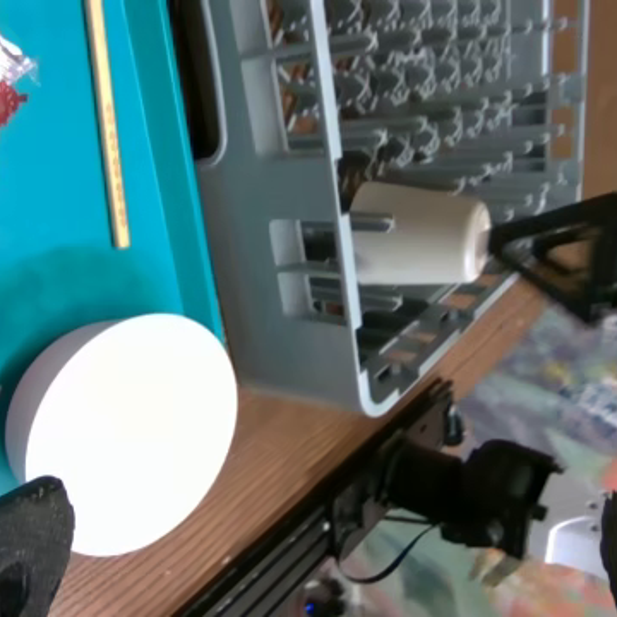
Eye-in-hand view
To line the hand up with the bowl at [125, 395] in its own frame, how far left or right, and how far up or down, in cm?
To line the gripper up with the bowl at [125, 395] in its own frame, it should move 11.5 cm to the left and 10.2 cm down.
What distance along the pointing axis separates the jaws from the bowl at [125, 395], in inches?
7.1 in in the pointing direction.
